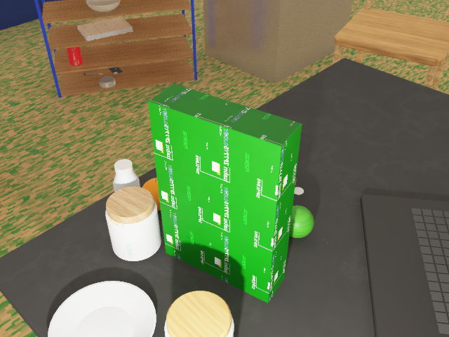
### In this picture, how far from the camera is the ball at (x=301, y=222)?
It's about 81.5 cm away.

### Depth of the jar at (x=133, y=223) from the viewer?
75.8 cm, roughly.

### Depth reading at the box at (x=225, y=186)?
It's 64.8 cm away.

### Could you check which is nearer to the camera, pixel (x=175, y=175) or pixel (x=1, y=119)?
Pixel (x=175, y=175), by the look of it.

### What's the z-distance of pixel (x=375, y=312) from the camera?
Its depth is about 71.6 cm.

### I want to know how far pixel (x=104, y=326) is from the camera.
Approximately 70.8 cm.

